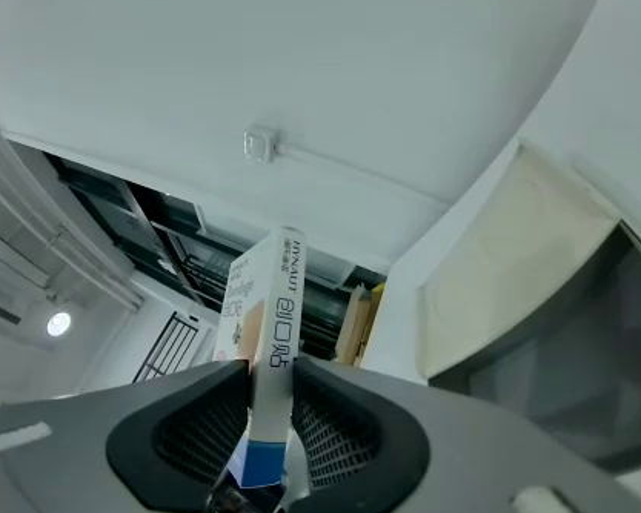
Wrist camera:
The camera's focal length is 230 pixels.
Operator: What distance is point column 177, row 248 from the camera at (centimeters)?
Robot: 217.8 cm
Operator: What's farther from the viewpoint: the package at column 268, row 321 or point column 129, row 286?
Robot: point column 129, row 286
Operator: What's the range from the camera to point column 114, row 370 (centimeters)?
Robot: 307.0 cm
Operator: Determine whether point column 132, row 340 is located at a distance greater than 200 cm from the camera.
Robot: yes
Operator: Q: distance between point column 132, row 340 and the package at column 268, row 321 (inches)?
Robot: 196.4 in
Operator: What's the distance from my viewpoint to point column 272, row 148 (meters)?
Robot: 0.569 m
